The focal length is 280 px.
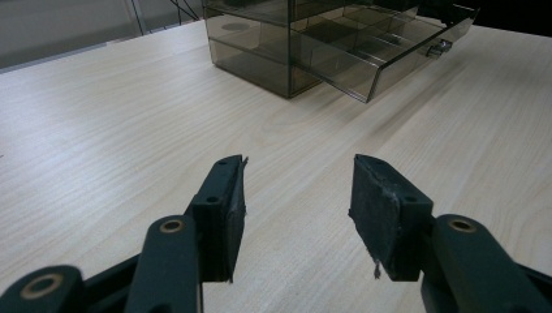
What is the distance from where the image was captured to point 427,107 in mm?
275

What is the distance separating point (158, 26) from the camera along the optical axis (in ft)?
4.874

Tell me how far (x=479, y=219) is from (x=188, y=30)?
1.500 ft

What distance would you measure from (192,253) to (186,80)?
294mm

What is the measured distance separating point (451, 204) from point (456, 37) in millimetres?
217

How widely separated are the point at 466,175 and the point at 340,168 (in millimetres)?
92

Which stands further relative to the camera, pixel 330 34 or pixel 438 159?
pixel 330 34

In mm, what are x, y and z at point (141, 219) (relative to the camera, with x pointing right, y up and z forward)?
(-84, -39, 176)

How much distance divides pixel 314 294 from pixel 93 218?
0.142m

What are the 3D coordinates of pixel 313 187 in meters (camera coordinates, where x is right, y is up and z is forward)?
(0.026, -0.021, 0.197)

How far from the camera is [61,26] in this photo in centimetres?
122.1

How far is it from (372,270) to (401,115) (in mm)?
165

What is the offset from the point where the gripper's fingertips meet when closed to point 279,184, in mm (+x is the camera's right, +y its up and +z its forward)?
(-7, -12, 85)

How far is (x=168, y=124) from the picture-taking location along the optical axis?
0.254m

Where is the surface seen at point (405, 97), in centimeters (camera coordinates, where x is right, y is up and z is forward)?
(13.4, 6.1, 29.1)

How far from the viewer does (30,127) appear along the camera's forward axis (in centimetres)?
25.2

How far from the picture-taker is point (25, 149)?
22.8 cm

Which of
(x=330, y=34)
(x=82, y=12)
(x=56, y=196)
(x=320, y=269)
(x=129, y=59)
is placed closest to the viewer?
(x=320, y=269)

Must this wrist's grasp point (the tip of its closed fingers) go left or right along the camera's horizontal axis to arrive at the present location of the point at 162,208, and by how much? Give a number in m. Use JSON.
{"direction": "left", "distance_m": 0.084}

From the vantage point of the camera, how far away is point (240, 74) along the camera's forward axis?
1.041ft

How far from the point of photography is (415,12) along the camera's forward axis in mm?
363

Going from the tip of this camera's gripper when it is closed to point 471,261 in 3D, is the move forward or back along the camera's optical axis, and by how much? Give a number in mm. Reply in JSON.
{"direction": "back", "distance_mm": 58}

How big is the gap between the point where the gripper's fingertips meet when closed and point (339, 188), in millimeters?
91

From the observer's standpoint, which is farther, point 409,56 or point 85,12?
point 85,12

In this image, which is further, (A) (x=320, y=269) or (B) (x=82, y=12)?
(B) (x=82, y=12)

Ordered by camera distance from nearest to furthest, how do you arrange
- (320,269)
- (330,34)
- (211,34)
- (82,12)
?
1. (320,269)
2. (330,34)
3. (211,34)
4. (82,12)

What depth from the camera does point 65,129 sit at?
0.249 m
